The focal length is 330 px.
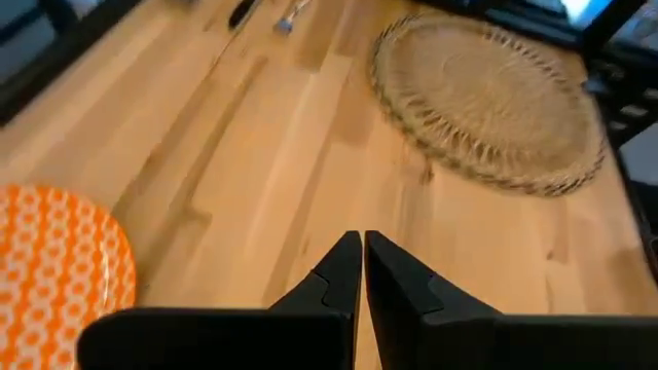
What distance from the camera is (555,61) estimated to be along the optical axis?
60.6cm

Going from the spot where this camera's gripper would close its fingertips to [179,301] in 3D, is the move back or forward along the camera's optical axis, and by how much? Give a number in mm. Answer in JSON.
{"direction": "forward", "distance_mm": 143}

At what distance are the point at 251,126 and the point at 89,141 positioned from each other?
0.519 ft

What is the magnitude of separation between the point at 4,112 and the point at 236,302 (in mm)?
292

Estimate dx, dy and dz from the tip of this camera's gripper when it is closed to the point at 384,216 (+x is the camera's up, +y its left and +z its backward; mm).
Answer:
(-8, -41, -221)

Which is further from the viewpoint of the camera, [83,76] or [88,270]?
[83,76]

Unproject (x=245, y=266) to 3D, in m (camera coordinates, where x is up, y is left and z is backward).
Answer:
(-0.065, 0.072, -0.276)

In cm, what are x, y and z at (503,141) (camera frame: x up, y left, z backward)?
(6.5, -23.6, -45.6)

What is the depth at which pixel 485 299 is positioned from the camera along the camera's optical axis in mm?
306

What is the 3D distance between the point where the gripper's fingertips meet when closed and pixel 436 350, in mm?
60

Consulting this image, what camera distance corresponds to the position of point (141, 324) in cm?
3.3

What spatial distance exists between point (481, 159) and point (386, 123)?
0.433 ft

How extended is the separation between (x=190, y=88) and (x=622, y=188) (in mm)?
575

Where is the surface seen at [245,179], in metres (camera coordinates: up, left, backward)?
(0.009, 0.084, -0.321)

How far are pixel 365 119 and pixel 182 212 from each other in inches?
9.63

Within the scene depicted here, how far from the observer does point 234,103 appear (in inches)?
15.62

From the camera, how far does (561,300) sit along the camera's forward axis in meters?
0.323

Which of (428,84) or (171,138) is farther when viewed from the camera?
(428,84)

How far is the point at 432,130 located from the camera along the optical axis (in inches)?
17.28

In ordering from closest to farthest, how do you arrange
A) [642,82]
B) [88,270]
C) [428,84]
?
1. [88,270]
2. [428,84]
3. [642,82]

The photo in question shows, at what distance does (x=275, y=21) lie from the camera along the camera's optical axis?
0.500 meters

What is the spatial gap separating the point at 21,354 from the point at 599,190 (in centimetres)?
60.5

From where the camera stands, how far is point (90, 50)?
39.1 centimetres

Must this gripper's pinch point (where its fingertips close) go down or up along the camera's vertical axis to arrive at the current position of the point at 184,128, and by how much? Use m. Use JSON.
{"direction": "up", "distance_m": 0.084}

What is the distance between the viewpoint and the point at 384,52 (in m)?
0.509

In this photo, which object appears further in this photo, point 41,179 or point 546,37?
point 546,37

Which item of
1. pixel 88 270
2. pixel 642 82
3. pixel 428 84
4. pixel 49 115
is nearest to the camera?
pixel 88 270
